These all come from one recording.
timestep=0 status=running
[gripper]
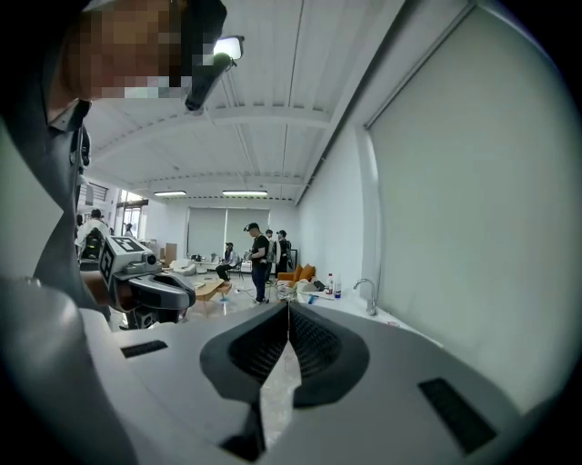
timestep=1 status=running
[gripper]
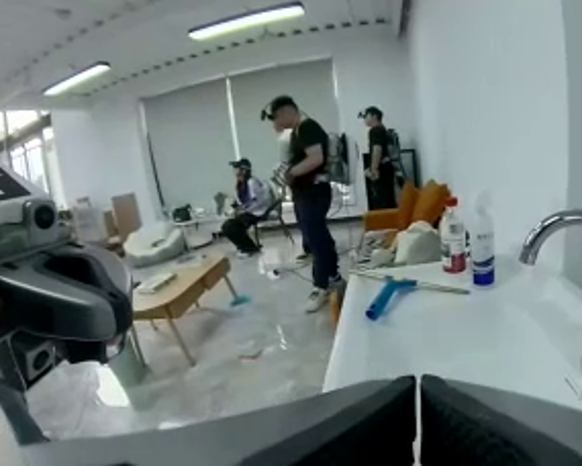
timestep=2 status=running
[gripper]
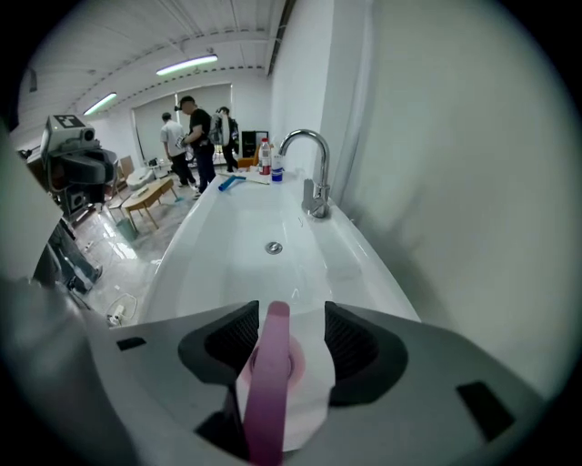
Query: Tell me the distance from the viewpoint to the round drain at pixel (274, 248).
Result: 0.49m
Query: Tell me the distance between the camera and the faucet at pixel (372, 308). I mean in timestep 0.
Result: 0.77m
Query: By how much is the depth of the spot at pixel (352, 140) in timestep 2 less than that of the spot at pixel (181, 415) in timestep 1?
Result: 1.06m
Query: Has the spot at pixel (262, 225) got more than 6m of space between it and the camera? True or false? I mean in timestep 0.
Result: false
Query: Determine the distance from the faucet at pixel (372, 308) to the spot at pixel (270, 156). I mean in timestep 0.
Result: 2.67m
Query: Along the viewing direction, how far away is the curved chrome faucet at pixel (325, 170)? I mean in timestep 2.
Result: 0.36m
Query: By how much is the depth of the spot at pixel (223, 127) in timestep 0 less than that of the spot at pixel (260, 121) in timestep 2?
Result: 1.35m
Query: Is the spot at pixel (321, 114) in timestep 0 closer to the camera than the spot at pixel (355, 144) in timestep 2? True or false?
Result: false
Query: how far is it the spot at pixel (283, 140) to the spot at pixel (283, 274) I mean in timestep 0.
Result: 2.59m
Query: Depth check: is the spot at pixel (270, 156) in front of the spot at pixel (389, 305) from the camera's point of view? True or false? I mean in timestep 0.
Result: false
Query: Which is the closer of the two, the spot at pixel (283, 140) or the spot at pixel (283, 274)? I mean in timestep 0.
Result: the spot at pixel (283, 140)
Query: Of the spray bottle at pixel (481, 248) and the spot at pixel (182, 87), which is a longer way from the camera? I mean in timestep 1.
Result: the spot at pixel (182, 87)
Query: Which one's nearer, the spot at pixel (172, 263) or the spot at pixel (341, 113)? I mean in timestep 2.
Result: the spot at pixel (172, 263)
